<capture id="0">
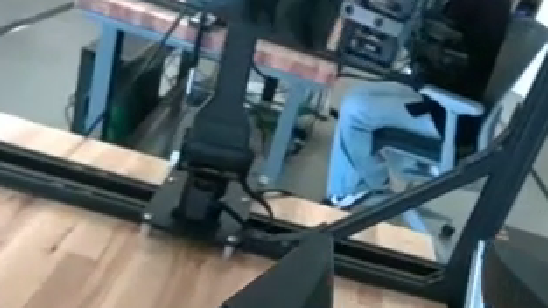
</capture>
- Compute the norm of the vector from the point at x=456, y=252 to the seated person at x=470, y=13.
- 1.11 m
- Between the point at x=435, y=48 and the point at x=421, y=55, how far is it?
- 0.08 m
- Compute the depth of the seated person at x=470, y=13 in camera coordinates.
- 1.63 m
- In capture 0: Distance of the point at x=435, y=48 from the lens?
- 1.64 m
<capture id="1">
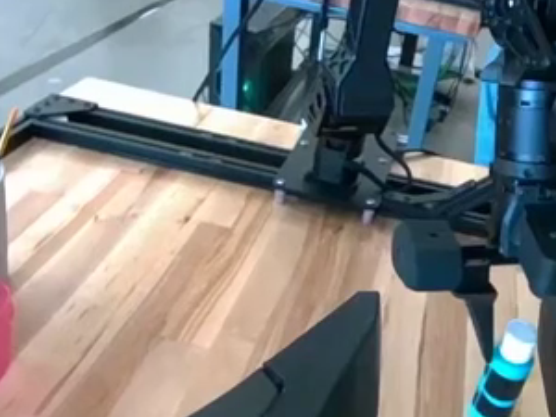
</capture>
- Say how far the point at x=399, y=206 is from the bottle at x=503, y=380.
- 0.31 m
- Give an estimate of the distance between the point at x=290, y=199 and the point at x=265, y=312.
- 0.20 m
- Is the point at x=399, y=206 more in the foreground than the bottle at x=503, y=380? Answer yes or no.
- No
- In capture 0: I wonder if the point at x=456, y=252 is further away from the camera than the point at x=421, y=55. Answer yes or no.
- No
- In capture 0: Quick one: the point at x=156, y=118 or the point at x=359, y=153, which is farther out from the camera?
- The point at x=156, y=118
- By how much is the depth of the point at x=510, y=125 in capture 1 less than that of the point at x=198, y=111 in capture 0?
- 0.35 m
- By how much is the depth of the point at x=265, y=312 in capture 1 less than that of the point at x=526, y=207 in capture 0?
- 2.76 m
